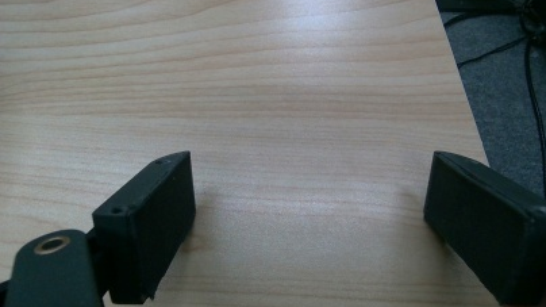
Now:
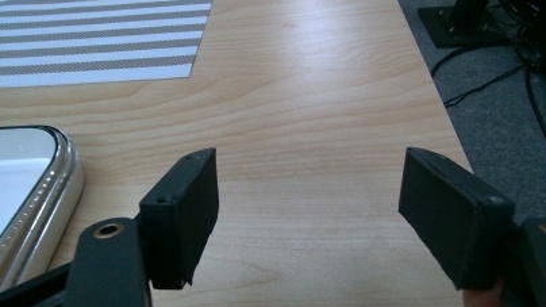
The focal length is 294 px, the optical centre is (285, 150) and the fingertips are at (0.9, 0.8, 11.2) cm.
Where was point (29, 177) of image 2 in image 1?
out of view
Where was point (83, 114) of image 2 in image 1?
out of view
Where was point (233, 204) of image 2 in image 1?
[160, 148]
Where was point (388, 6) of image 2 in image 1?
out of view
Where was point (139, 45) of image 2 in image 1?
out of view
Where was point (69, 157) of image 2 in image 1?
out of view
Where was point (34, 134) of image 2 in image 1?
out of view
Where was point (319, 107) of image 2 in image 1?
[293, 34]
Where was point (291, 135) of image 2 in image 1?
[251, 66]
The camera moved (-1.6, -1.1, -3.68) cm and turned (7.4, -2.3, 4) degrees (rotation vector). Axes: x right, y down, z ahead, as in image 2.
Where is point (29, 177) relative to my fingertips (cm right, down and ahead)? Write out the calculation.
Match in image 1: out of view, so can't triangulate
Depth by eye: about 16.4 cm
Right of the camera = (x - centre x) * depth / focal length = (29 - 285) * 16.4 / 294 = -14.3 cm
Down from the camera = (y - centre y) * depth / focal length = (177 - 150) * 16.4 / 294 = 1.5 cm
Offset = (right, down, depth) - fingertips = (-14.3, 1.5, 16.4) - (0.9, 0.8, 11.2) = (-15.2, 0.7, 5.2) cm
Between the fingers? no
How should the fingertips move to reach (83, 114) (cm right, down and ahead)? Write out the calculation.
Match in image 1: out of view, so can't triangulate
Depth by eye: about 19.9 cm
Right of the camera = (x - centre x) * depth / focal length = (83 - 285) * 19.9 / 294 = -13.7 cm
Down from the camera = (y - centre y) * depth / focal length = (114 - 150) * 19.9 / 294 = -2.4 cm
Offset = (right, down, depth) - fingertips = (-13.7, -2.4, 19.9) - (0.9, 0.8, 11.2) = (-14.6, -3.2, 8.7) cm
Between the fingers? no
